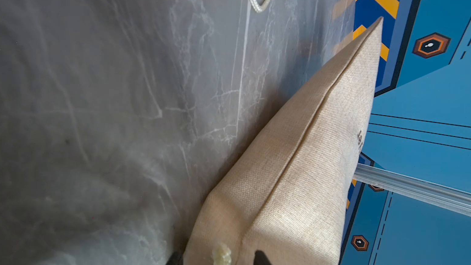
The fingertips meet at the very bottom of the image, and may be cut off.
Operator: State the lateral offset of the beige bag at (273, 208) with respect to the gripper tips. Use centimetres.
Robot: Should be 3.4 cm to the right.
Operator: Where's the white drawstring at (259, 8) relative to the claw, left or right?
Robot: Right, no doubt.
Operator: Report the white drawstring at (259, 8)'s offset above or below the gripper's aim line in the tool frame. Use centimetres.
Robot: It's 10.3 cm up in the gripper's frame.
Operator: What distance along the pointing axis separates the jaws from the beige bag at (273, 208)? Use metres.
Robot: 0.036 m.
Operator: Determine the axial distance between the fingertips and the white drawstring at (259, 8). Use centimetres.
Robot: The white drawstring at (259, 8) is 9.4 cm ahead.
